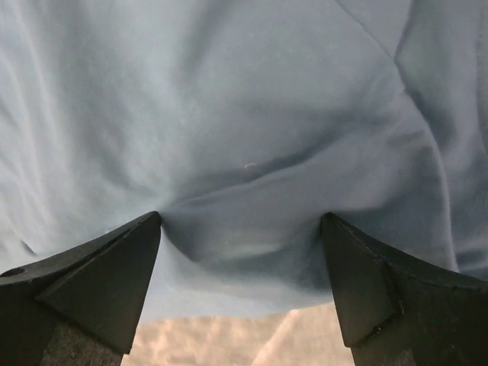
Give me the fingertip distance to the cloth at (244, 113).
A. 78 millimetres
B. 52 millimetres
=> B. 52 millimetres
